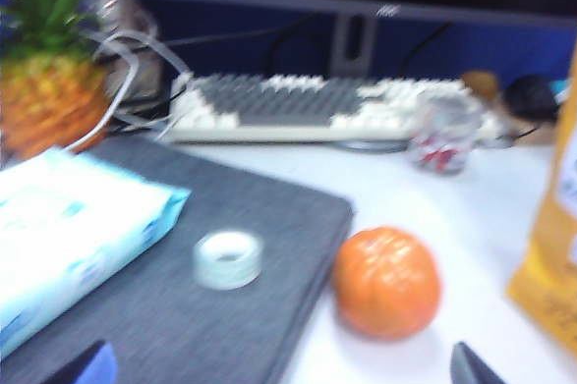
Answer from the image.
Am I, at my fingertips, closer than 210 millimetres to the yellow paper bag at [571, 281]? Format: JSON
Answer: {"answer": false}
